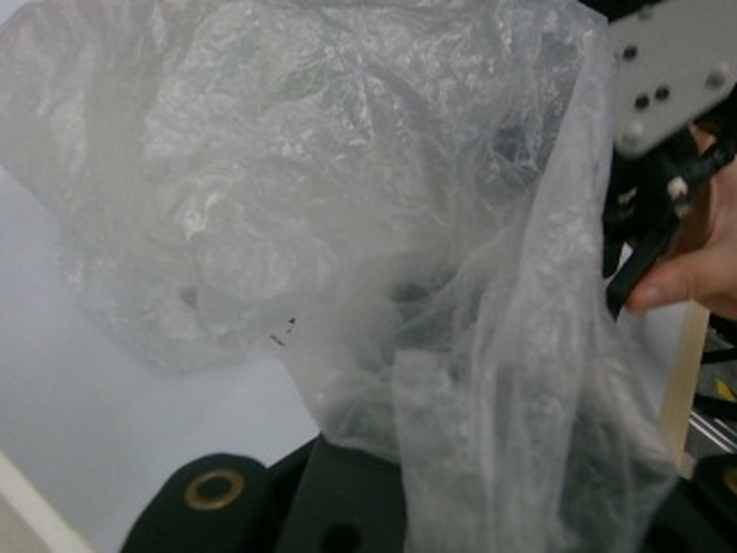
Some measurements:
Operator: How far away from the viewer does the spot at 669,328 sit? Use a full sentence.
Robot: Relative to the camera, the spot at 669,328 sits at a depth of 33 cm.
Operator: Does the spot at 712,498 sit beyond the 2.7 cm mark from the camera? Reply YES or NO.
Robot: YES
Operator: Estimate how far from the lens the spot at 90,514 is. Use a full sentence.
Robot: From where the picture was taken, the spot at 90,514 is about 17 cm away.
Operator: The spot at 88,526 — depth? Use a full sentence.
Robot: From the viewpoint of this photo, the spot at 88,526 is 16 cm away.
